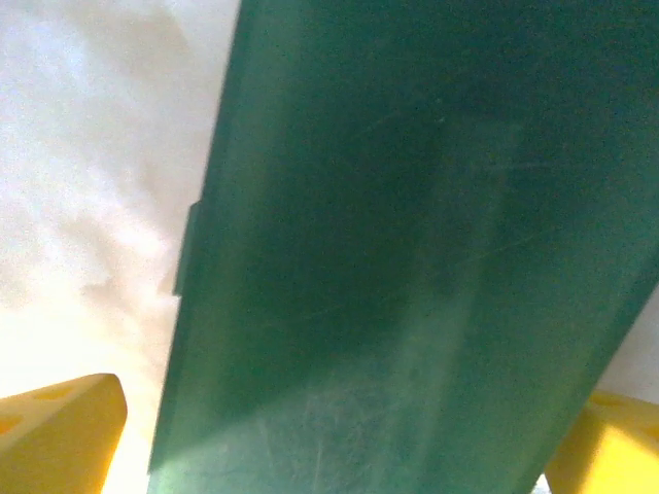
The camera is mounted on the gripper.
The surface at column 147, row 346 sits deeper in the scene than the flat green box near column 412, row 257, by 3 centimeters.
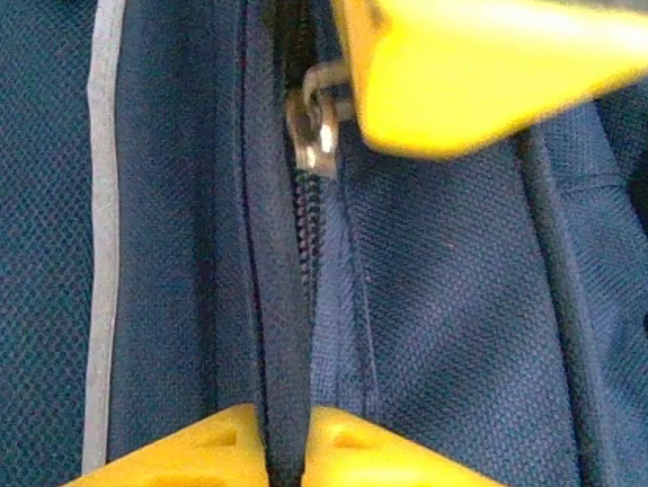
The surface at column 623, row 384 sits deeper in the scene than the surface at column 316, row 302, by 3 centimeters.
